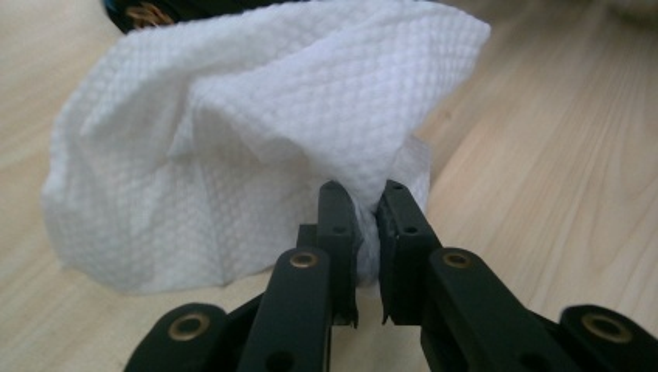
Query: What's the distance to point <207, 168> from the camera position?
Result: 3.9 inches
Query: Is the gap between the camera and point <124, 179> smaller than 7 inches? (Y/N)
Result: Y
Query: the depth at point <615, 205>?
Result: 5.4 inches
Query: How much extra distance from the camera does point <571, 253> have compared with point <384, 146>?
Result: 1.6 inches
